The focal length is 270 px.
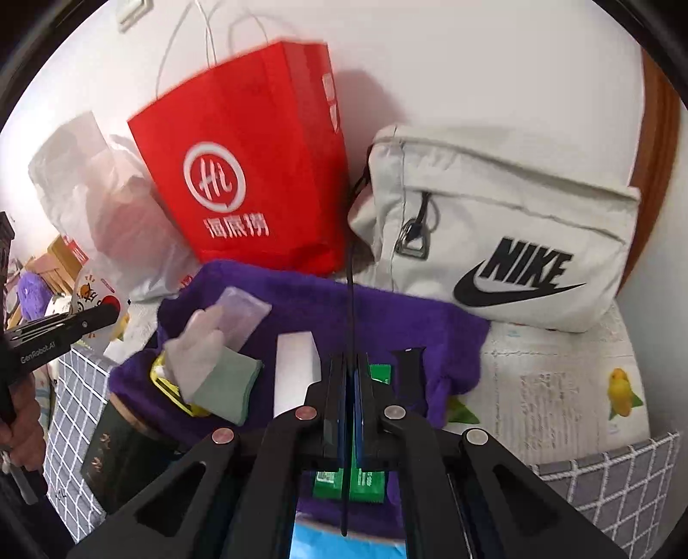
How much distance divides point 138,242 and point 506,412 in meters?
0.492

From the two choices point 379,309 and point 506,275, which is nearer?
point 506,275

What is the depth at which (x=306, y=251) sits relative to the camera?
0.295m

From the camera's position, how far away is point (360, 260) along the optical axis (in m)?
0.356

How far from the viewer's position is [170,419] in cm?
19.2

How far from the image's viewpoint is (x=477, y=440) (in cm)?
6.2

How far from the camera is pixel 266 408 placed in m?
0.224

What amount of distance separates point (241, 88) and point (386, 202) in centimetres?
17.8

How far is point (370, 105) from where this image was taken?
27.2cm

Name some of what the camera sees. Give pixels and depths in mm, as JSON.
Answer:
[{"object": "paper bag", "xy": [258, 172], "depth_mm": 226}, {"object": "shoulder bag", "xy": [495, 224], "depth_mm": 199}, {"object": "glove", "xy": [194, 357], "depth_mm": 183}, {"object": "towel", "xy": [301, 301], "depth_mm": 296}, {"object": "strap", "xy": [406, 366], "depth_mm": 236}]

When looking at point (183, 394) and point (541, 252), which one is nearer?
point (183, 394)

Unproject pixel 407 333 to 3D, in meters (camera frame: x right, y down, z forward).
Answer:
(0.058, 0.041, 0.254)

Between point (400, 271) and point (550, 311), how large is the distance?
0.549ft

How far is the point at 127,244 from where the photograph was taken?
275 millimetres

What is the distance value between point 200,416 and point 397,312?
22.6cm

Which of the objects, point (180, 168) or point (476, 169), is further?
point (180, 168)

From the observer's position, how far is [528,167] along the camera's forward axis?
0.573ft

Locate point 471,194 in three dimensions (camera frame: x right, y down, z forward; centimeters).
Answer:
(10.5, -8.4, 20.0)
